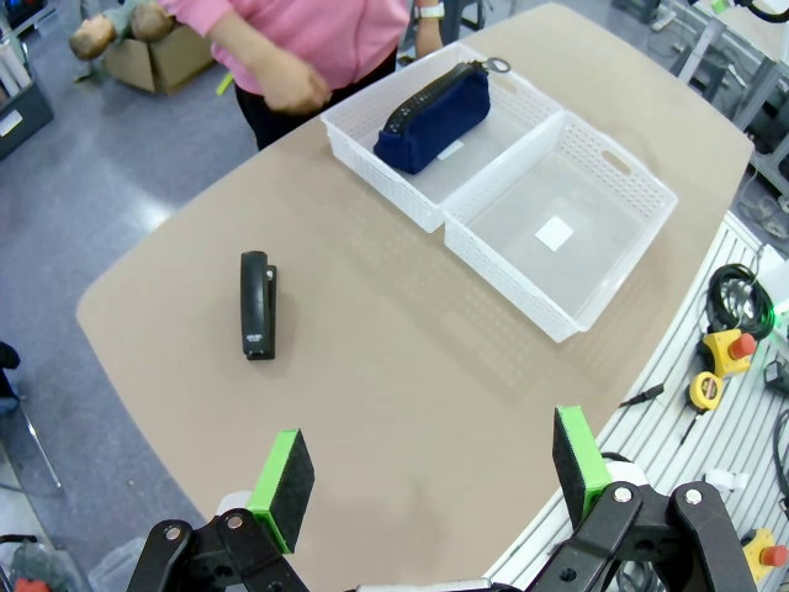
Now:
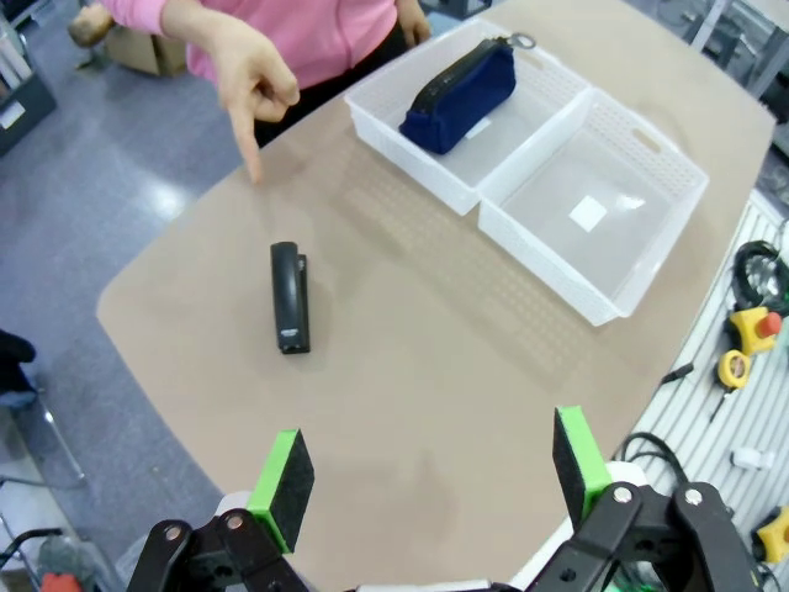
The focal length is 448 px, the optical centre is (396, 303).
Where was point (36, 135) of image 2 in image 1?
[31, 145]
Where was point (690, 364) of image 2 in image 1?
[661, 385]
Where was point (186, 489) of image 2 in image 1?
[162, 502]
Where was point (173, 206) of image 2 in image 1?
[161, 223]
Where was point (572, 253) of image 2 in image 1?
[537, 271]
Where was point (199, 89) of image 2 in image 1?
[192, 109]
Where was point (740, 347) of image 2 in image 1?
[712, 368]
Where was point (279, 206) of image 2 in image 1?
[253, 219]
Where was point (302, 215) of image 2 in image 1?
[275, 228]
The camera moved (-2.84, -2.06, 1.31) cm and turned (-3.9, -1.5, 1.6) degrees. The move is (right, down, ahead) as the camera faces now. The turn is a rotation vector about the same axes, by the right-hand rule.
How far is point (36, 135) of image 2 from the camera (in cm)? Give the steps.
In image 1: (31, 145)
Lens distortion: too large to triangulate
Depth ≈ 180.3 cm
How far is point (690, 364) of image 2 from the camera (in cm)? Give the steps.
In image 1: (661, 385)
Lens distortion: too large to triangulate
Depth ≈ 60.5 cm
